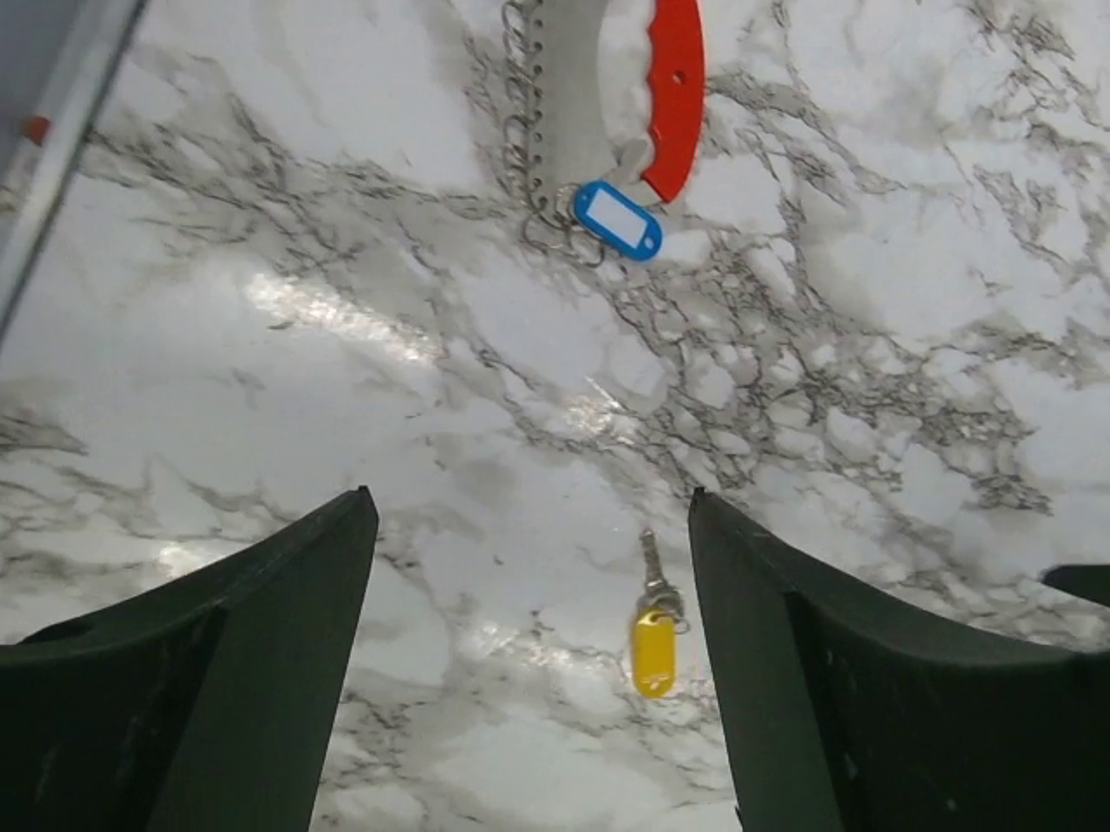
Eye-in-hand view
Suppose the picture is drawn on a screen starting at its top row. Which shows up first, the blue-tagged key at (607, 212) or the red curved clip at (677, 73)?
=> the red curved clip
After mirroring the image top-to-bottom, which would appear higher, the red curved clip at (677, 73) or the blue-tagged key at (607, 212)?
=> the blue-tagged key
